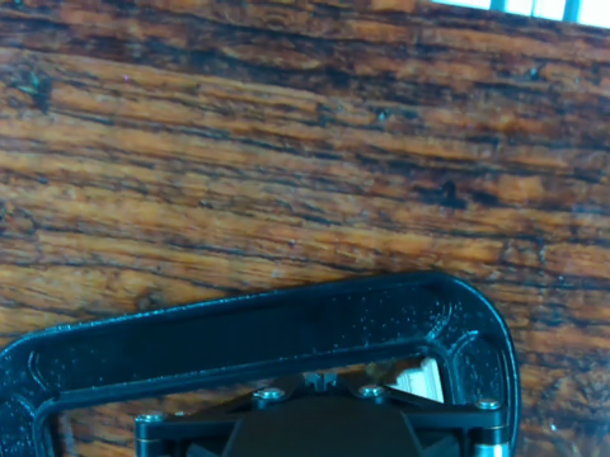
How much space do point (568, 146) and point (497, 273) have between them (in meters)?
0.080

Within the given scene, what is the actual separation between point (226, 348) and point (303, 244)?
0.071 meters

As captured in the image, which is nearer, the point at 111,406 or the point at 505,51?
the point at 505,51

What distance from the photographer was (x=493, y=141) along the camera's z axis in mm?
314

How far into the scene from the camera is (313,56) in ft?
1.037

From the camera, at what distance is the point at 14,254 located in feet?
1.087

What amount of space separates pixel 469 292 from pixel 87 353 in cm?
21.1

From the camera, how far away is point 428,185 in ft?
1.040

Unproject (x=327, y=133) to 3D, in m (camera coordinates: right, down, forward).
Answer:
(0.012, -0.052, 0.318)

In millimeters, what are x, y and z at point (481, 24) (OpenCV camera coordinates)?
(95, -110, 311)

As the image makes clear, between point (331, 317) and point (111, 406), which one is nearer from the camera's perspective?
point (331, 317)

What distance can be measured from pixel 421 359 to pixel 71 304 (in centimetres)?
20.0

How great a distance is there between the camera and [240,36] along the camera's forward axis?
318mm

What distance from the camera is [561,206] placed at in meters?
0.314

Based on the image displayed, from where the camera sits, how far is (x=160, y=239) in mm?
326

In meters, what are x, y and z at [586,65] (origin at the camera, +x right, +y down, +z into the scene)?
(0.153, -0.088, 0.309)

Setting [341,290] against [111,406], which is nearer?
[341,290]

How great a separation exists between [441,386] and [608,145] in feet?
0.525

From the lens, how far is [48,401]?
31.9 centimetres

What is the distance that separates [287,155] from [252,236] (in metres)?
0.050

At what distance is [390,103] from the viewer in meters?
0.315
